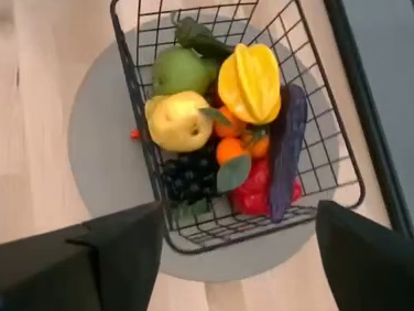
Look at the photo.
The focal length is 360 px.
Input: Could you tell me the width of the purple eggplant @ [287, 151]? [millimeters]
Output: Best guess: 34 mm.
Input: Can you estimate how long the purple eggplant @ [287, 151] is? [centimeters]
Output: 16.3 cm end to end.
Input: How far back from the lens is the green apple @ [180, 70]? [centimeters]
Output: 42.6 cm, roughly.
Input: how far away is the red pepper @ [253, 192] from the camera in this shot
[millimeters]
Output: Around 422 mm.
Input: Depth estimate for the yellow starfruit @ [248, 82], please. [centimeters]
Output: 38.8 cm from the camera.
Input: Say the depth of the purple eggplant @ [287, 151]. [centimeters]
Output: Close to 40.7 cm.
